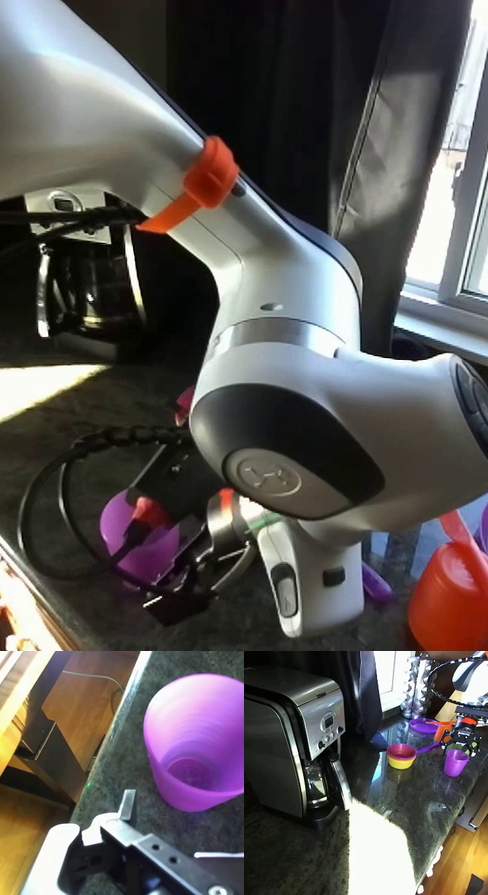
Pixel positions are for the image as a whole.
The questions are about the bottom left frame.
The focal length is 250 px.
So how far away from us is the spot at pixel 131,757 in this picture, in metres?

about 0.223 m

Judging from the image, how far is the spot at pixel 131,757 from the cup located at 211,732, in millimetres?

about 74 mm

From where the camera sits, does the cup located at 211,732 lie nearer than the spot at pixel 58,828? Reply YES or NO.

NO

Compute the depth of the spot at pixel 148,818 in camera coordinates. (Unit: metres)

about 0.202 m

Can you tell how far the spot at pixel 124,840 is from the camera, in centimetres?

about 10.3 cm

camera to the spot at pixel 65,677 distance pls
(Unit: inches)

about 56.6 in

